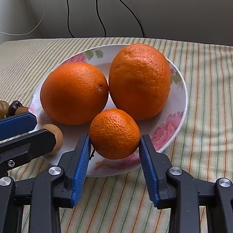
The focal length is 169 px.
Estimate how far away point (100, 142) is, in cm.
11.0
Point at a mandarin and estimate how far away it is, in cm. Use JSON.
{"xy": [114, 134], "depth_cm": 10.8}
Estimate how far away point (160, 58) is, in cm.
14.2
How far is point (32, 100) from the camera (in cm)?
19.5
